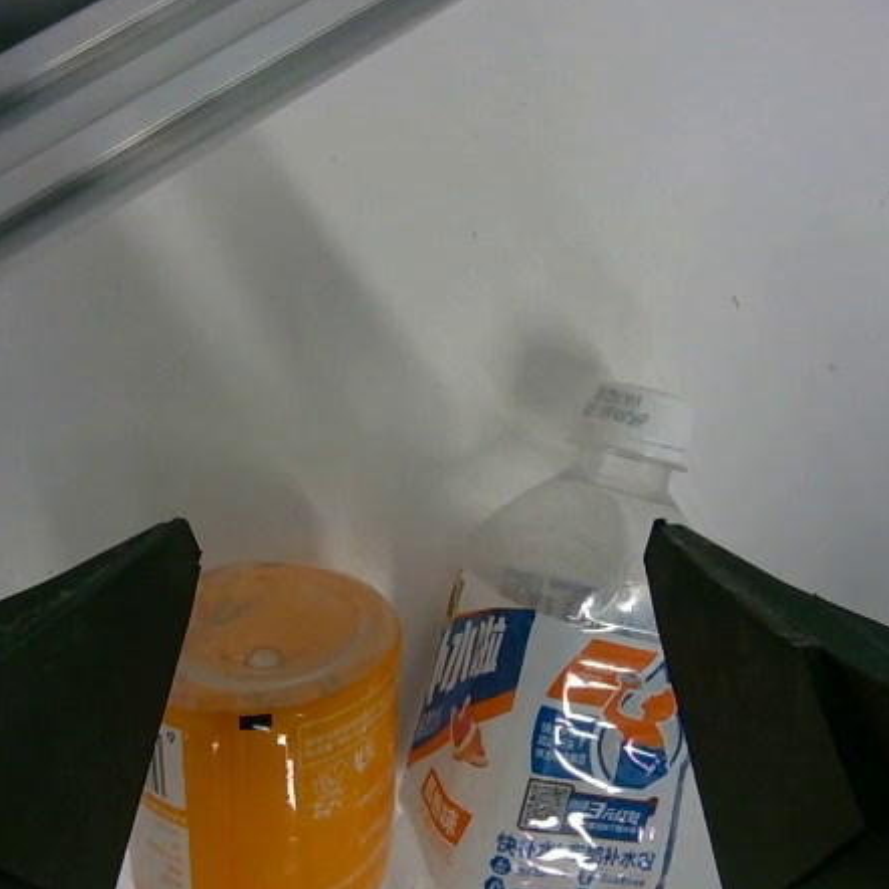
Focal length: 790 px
1. I'd like the distance from the camera to the metal rail @ x=145, y=99.
a. 13 centimetres
b. 22 centimetres
b
2. Looking at this photo, what's the depth of the orange bottle @ x=270, y=743?
a. 25 centimetres
b. 16 centimetres
b
3. Does the metal rail @ x=145, y=99 sit on the left-hand side of the gripper in this picture?
a. Yes
b. No
a
4. Should you shift left or right to be lined up with the white-blue-red labelled bottle @ x=578, y=723?
a. right
b. left
a
5. What lateral offset do the fingertips have to make up to be aligned with the orange bottle @ x=270, y=743?
a. 3 centimetres to the left
b. 3 centimetres to the right
a
